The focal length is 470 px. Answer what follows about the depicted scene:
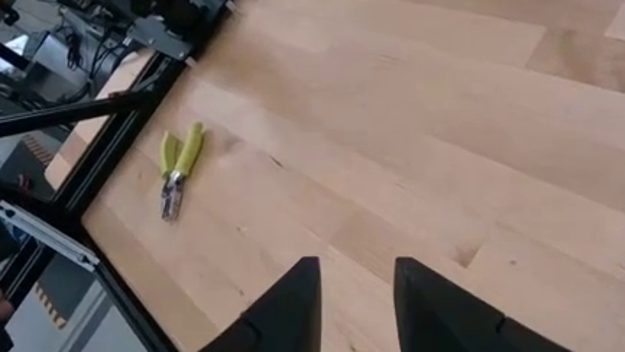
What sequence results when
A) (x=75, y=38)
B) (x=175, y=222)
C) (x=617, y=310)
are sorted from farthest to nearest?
(x=75, y=38) > (x=175, y=222) > (x=617, y=310)

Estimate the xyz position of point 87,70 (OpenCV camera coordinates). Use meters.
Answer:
(-1.237, -0.579, 2.620)

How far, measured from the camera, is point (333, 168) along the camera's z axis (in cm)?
50.4

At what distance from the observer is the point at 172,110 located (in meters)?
0.71

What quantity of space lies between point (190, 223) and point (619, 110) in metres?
0.47

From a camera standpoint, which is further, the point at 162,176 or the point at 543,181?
the point at 162,176

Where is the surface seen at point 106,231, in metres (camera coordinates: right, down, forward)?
(-0.296, 0.079, 0.673)

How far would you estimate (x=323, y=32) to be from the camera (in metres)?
0.61

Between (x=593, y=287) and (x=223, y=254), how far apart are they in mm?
366

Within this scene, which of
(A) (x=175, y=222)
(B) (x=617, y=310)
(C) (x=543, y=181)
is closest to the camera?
(B) (x=617, y=310)

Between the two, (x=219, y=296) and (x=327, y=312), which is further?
(x=219, y=296)

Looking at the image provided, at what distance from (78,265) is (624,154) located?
2.220 ft

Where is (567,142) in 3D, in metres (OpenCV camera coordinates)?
(0.212, -0.027, 0.386)

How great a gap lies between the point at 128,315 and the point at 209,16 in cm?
44.9

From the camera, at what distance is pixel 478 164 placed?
0.42 meters

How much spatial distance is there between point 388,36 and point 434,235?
0.824 feet

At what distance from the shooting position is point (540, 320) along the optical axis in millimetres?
339

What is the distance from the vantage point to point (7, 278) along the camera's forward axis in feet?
2.36

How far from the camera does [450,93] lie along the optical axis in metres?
0.47

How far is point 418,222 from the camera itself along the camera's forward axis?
16.72 inches

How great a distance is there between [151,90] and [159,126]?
2.41 inches

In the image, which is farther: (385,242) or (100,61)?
(100,61)

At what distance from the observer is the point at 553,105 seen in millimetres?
406
